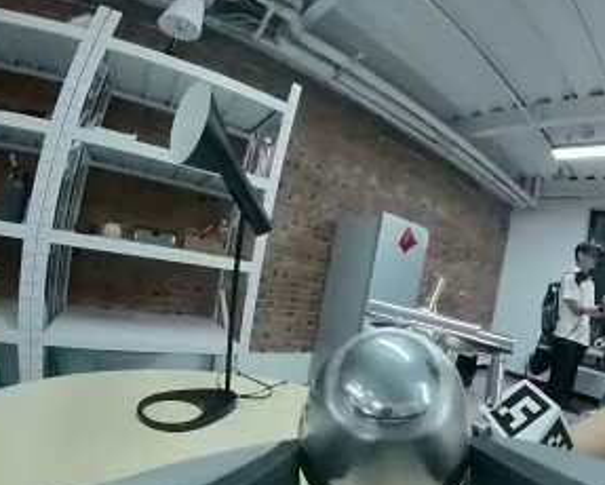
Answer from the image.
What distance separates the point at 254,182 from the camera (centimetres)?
158.8cm.
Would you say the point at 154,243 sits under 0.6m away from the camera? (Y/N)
N.
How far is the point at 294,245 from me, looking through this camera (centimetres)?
243.3cm.
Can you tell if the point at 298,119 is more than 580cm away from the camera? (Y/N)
N.
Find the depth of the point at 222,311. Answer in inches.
79.8in.
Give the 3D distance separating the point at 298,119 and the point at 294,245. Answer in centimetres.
95.7cm.
